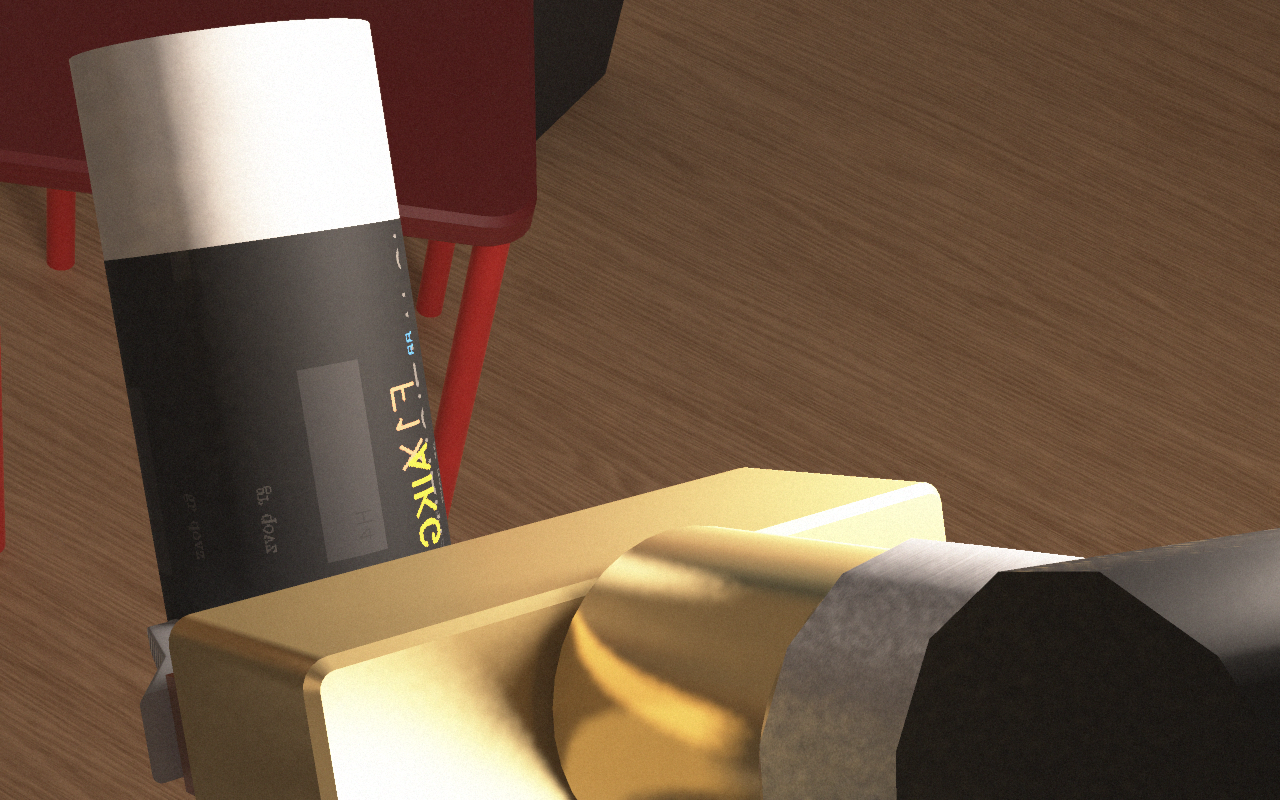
Question: Is the surface at 827,600 more distant from the camera than 30 cm?
Answer: No.

Question: Which sits further from the lens, the surface at 1218,754 or the surface at 102,654? Use a full sentence.
Answer: Comparing the surface at 102,654 with the surface at 1218,754, the object at greater depth is the surface at 102,654.

Question: i need the depth for the surface at 1141,540
[cm] Use a full sentence.
Answer: The depth of the surface at 1141,540 is 198 cm.

Question: Of the two, the surface at 1178,17 and the surface at 339,30, which one is farther back? Use a full sentence.
Answer: Depth comparison of the surface at 1178,17 and the surface at 339,30: the farther is the surface at 1178,17.

